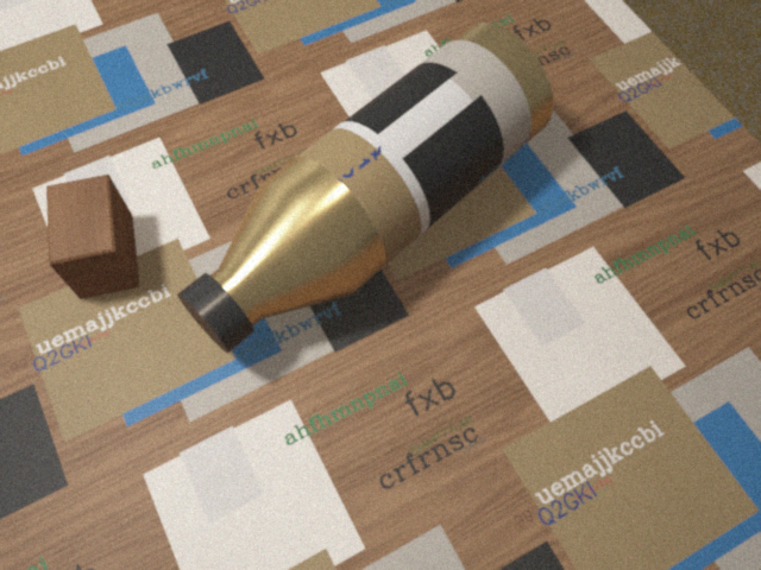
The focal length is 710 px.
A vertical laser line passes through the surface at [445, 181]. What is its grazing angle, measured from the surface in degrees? Approximately 28 deg
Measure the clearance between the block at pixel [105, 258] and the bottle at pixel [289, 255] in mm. Approximately 33 mm
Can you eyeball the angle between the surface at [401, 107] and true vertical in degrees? Approximately 79 deg
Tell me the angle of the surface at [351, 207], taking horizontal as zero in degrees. Approximately 29 deg
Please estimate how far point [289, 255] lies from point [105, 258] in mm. Approximately 80 mm
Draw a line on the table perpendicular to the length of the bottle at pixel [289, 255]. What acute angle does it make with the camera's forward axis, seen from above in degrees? Approximately 44 deg
